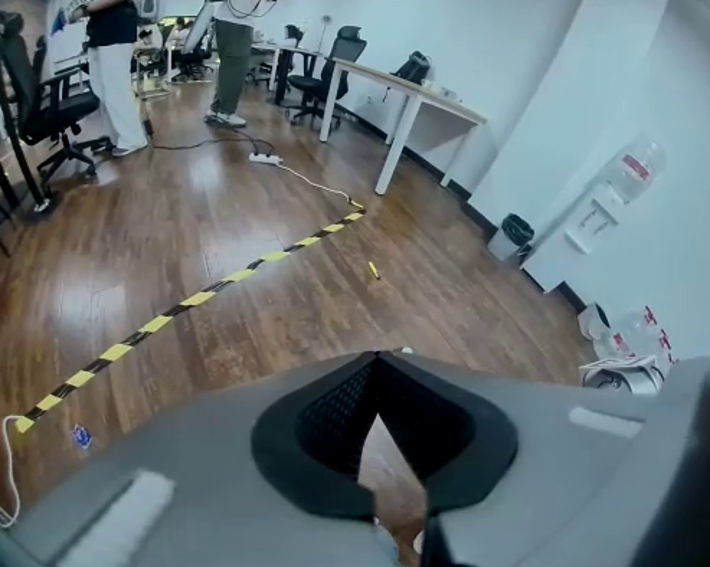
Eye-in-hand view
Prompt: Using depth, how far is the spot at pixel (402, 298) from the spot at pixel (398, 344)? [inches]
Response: Around 8.8 in.

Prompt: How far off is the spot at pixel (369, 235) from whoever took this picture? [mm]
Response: About 1168 mm from the camera.

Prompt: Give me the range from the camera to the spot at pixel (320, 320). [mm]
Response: Depth: 817 mm.

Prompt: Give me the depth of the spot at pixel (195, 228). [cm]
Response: Approximately 86.6 cm.

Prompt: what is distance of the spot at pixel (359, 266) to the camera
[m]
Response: I'd say 1.015 m.

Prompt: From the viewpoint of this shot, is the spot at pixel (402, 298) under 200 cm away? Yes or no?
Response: Yes

